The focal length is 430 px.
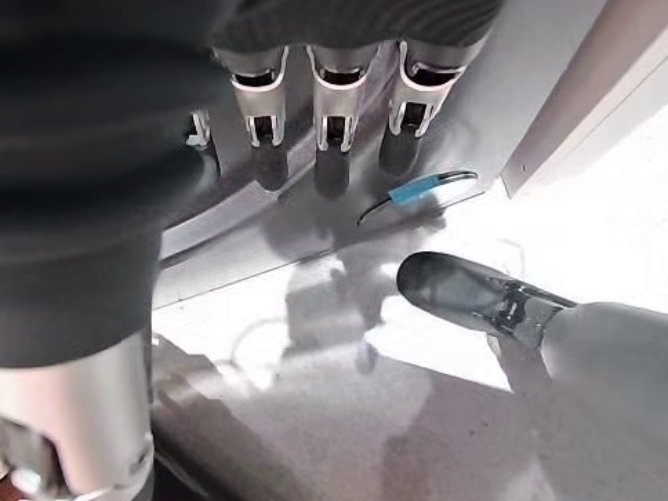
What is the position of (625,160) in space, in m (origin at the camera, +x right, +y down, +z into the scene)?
(0.319, -0.096, 0.543)

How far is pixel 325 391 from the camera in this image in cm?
54.2

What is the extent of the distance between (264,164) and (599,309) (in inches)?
10.44

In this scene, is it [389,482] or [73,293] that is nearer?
[73,293]

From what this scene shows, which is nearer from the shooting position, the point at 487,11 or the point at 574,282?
the point at 487,11

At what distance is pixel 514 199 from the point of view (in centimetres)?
54.9

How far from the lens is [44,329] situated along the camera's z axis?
0.056m

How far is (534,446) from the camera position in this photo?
1.644ft

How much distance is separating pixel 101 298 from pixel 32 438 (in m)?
0.030

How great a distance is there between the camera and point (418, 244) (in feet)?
1.829

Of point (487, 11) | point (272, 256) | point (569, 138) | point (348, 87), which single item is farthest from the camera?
point (272, 256)

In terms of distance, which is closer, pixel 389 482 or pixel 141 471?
pixel 141 471

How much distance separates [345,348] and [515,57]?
1.265ft

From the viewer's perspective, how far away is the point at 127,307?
2.49 inches

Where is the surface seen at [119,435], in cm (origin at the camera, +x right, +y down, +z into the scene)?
(-3.9, 3.3, 7.2)

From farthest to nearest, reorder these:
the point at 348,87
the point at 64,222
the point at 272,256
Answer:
the point at 272,256
the point at 348,87
the point at 64,222

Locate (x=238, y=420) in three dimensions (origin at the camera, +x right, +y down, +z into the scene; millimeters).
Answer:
(-126, 224, 547)

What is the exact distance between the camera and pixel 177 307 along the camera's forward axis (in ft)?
1.920

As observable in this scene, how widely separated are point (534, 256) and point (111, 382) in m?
0.539

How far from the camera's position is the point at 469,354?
0.528 metres

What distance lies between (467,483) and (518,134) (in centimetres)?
38.5

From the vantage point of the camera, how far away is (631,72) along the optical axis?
25.4 centimetres

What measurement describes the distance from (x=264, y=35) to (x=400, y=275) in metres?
0.476
